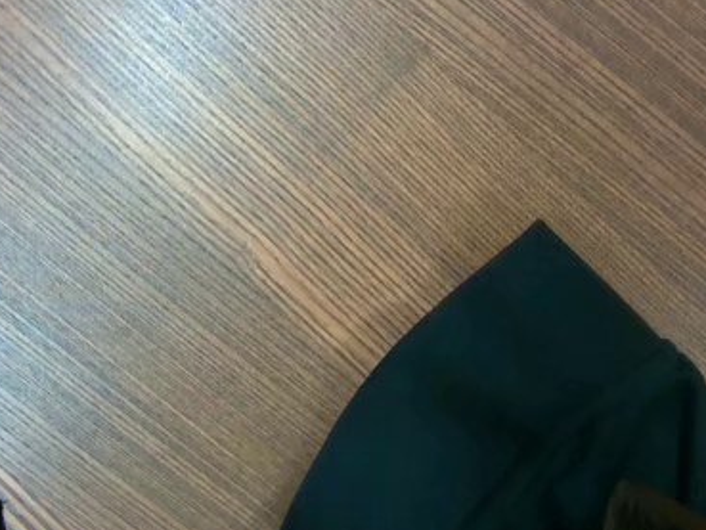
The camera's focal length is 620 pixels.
> How far back from the lens is the spot at (176, 140), in mm?
220 millimetres
> How far back from the lens is the spot at (263, 253), in mm?
224 millimetres
> How far back from the lens is the spot at (184, 247), in mm?
222 millimetres
> How far back from the lens is the spot at (280, 439), in mm?
228 millimetres
> How far back from the lens is the spot at (171, 190), in mm?
221 millimetres
> How far back from the lens is the spot at (592, 64), in mm?
223 millimetres
> How far back from the lens is the spot at (661, 62), in mm?
224 millimetres
> Distance between the spot at (184, 247) and the spot at (592, 64) please
(Unit: mm)
157 millimetres
